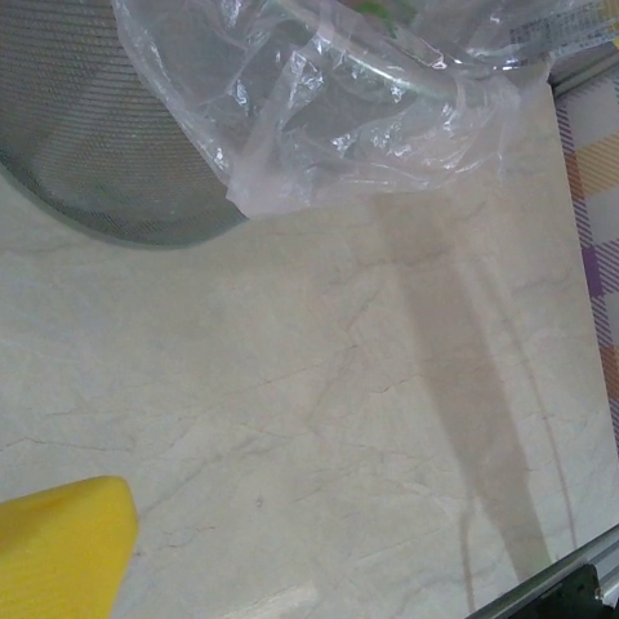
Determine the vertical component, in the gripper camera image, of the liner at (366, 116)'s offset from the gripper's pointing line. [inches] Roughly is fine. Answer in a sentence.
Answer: The liner at (366, 116) is 2 in up.
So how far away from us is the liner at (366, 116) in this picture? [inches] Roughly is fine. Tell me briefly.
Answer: Around 6 in.
